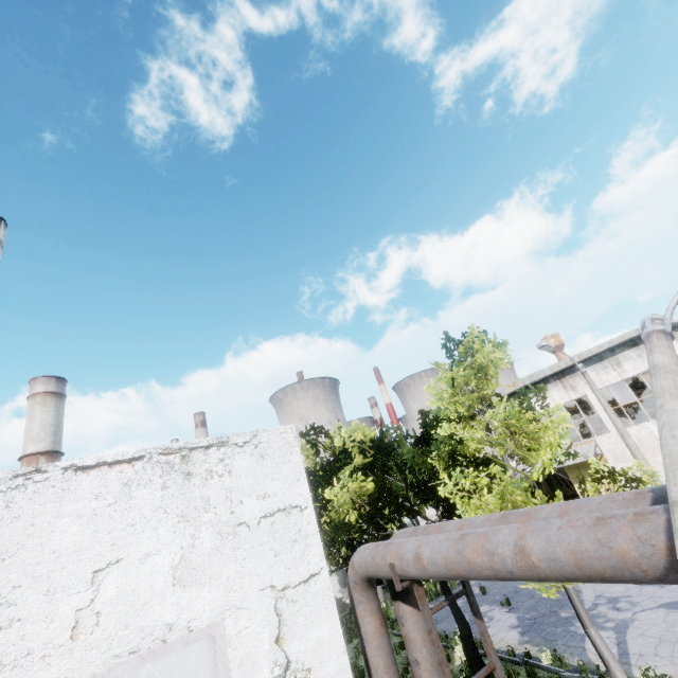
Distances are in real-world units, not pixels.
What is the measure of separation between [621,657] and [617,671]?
4233 millimetres

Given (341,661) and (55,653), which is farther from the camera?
(341,661)

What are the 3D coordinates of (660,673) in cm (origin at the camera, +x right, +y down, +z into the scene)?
(853, 887, 899)

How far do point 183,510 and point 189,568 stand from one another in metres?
0.86

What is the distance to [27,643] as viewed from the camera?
4.25 metres

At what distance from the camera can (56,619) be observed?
4.46m

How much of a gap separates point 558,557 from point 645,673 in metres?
9.85

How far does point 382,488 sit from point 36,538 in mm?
8407

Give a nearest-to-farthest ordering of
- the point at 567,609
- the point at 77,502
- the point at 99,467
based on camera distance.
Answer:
the point at 77,502 < the point at 99,467 < the point at 567,609

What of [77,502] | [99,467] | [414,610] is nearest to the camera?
[77,502]

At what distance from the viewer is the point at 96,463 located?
549 cm

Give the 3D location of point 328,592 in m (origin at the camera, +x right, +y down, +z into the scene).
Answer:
(-0.18, 4.51, 6.02)

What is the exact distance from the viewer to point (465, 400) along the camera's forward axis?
9.95 m

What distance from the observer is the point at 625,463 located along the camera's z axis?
20.6 meters

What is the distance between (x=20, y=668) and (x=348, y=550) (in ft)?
30.3

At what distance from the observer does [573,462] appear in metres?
21.6

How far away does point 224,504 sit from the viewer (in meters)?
6.00

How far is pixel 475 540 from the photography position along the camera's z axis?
438cm

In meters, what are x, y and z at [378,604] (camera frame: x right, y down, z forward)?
(0.79, 5.26, 6.72)

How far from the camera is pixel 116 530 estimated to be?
5.18 m

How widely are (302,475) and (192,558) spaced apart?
230 cm

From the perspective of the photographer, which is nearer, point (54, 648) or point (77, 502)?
point (54, 648)

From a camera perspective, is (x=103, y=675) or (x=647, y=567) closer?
(x=647, y=567)
